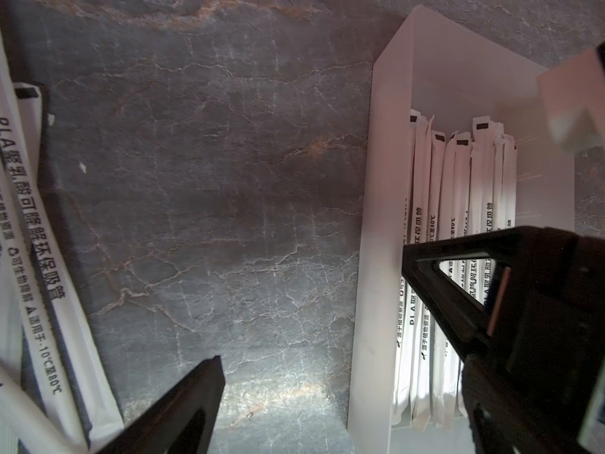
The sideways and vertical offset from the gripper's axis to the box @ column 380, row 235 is 3 centimeters to the right and 0 centimeters up.
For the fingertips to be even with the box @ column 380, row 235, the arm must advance 9 centimeters.
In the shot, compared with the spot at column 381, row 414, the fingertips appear higher.
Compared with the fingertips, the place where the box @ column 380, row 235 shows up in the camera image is higher.
